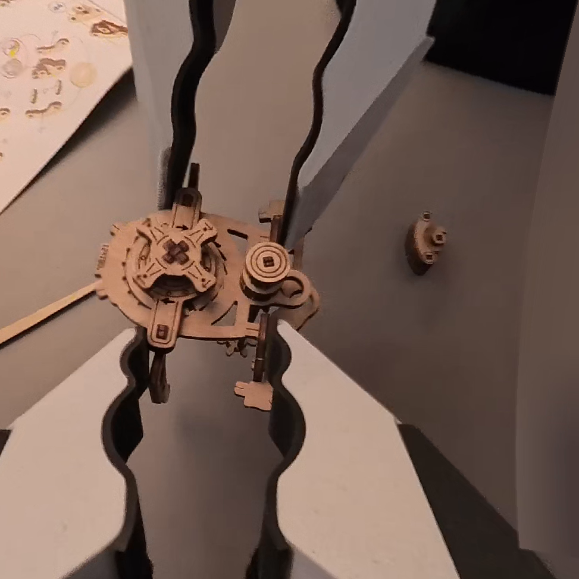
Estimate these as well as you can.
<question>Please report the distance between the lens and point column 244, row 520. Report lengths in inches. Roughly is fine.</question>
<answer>That's 8 inches.</answer>
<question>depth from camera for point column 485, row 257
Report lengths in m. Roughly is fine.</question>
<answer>Its depth is about 0.29 metres.</answer>
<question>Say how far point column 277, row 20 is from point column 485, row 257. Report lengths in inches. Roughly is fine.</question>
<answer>roughly 8 inches</answer>
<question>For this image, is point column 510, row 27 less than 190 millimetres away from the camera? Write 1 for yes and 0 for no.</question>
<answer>0</answer>
